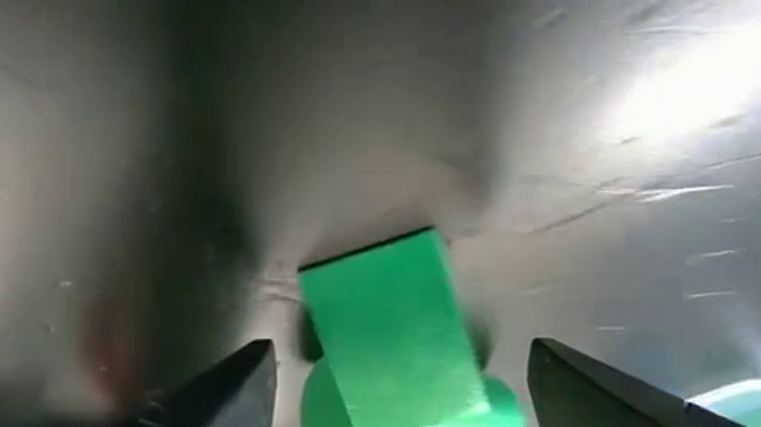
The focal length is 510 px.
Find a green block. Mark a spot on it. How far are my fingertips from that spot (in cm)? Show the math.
Where the fingertips would meet: pixel (416, 366), depth ~ 10.9 cm
Green block: pixel (400, 369), depth ~ 10.7 cm
Forward = object depth - fingertip depth = 10.7 - 10.9 = -0.2 cm
Right of the fingertips ~ -0.3 cm
Down from the fingertips ~ 0.0 cm
Total distance = sqrt(forward**2 + right**2 + down**2) = sqrt((-0.2)**2 + (-0.3)**2 + 0.0**2) = 0.4 cm
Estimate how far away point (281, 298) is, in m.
0.127
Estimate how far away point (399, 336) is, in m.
0.108
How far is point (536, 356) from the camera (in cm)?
10.3
